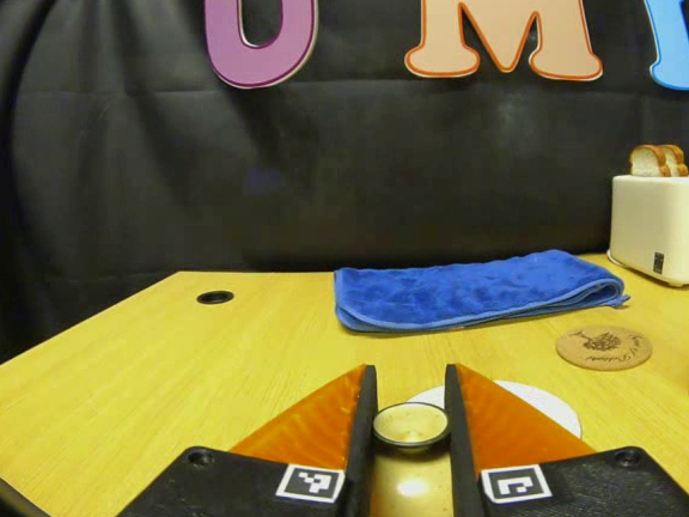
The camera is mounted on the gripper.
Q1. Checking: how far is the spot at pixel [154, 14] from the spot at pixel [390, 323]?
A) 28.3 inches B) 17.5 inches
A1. A) 28.3 inches

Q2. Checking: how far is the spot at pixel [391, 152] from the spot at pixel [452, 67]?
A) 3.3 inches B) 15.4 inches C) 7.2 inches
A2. C) 7.2 inches

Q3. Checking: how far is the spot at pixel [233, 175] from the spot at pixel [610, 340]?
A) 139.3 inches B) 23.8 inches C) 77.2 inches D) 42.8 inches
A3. B) 23.8 inches

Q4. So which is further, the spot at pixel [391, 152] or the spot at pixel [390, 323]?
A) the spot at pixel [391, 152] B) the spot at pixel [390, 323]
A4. A) the spot at pixel [391, 152]

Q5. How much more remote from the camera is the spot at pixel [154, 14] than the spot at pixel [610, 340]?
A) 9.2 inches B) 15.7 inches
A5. A) 9.2 inches

